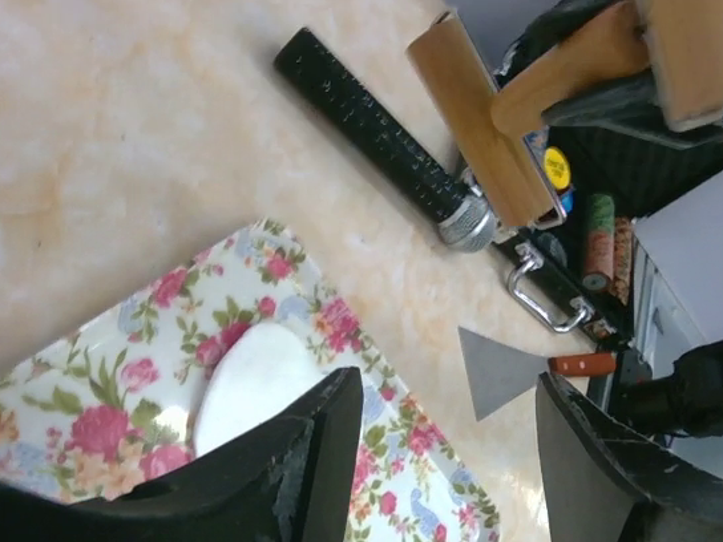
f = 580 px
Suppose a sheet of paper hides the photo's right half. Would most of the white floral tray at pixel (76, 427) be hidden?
no
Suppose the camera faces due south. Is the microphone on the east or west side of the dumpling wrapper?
west
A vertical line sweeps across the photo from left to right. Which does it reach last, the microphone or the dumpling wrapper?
the microphone
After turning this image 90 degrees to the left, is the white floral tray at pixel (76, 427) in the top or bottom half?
bottom
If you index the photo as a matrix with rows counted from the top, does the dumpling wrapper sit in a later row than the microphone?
yes
